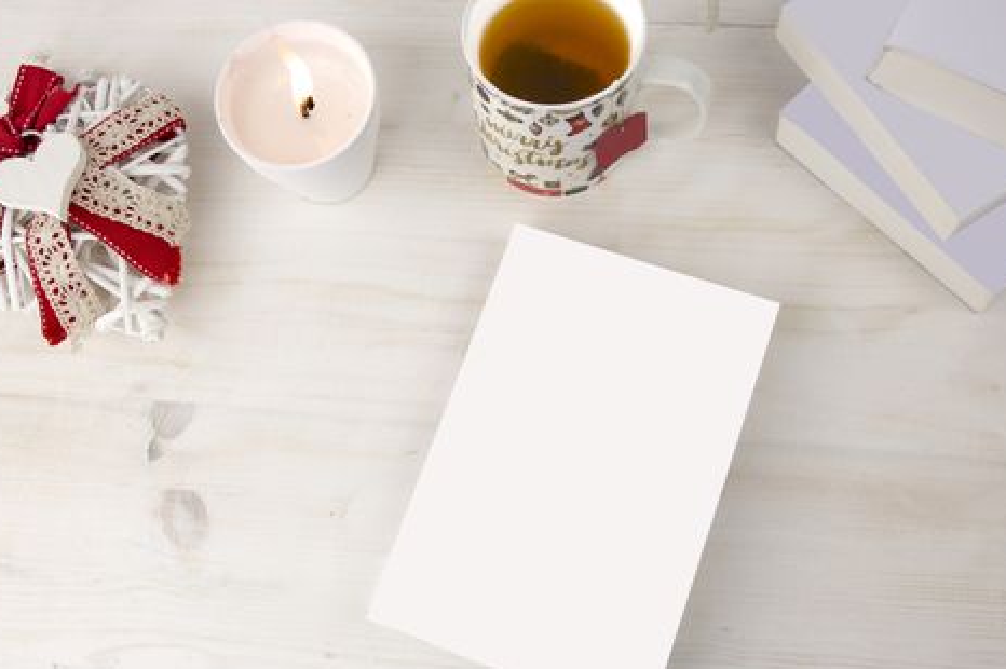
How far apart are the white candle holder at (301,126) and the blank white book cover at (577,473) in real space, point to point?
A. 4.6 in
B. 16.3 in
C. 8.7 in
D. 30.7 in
C.
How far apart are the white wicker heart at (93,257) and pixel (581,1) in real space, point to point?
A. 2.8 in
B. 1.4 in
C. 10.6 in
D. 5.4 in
C.
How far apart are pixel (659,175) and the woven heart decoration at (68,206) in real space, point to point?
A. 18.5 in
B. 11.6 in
B.
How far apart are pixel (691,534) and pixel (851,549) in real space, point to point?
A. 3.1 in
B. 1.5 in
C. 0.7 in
A.
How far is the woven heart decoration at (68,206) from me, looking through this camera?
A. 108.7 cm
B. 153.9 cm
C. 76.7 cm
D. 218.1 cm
C.
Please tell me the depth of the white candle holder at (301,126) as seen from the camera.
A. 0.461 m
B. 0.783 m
B.
